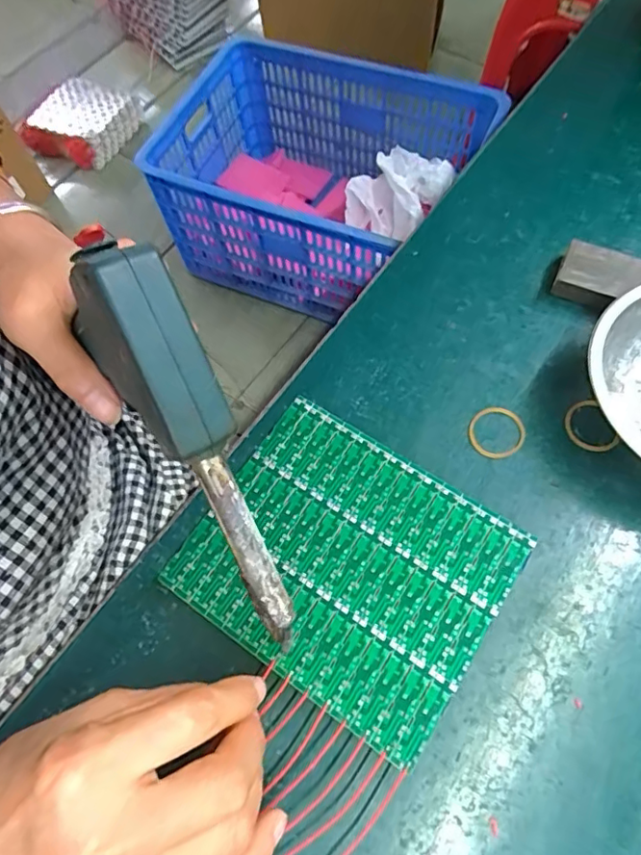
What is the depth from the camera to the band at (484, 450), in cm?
31.3
